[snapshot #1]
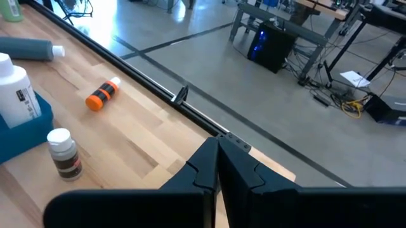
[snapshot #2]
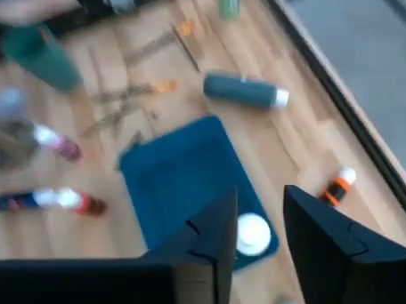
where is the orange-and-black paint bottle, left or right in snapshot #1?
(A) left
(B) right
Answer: (A)
